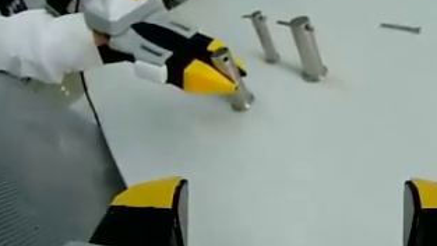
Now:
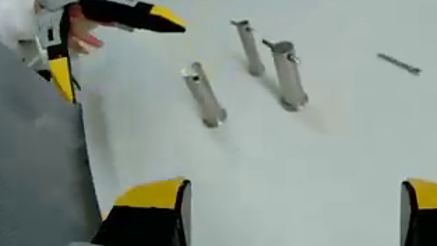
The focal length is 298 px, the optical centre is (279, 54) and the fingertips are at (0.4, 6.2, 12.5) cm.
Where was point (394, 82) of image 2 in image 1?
[399, 45]
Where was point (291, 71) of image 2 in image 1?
[309, 43]
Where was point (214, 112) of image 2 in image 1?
[241, 97]
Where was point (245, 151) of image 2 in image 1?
[271, 128]
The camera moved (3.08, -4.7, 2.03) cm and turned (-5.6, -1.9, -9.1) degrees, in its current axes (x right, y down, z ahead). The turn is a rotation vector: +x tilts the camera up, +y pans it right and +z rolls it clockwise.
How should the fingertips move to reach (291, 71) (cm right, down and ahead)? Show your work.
In image 1: (309, 43)
Lens distortion: small
With the camera's turn undone = (309, 43) rotated by (5.6, 1.9, 9.1) degrees = (323, 19)
Shift in y = 19 - 71 = -52 px
Pixels from centre = 19 - 54 = -35 px
Depth = (focal length * move down - pixels from centre * move ahead) / shift = (298 * (-4.7) - (-35) * 2.03) / (-52) = (-1400.6 - (-71.05)) / (-52) = -1329.55 / (-52) = 25.6 cm
Right of the camera = (x - centre x) * depth / focal length = (291 - 279) * 25.6 / 298 = 1.0 cm
Down from the camera = (y - centre y) * depth / focal length = (71 - 54) * 25.6 / 298 = 1.5 cm
Offset = (right, down, depth) - fingertips = (1.0, 1.5, 25.6) - (0.4, 6.2, 12.5) = (0.6, -4.7, 13.1) cm
Between the fingers? no
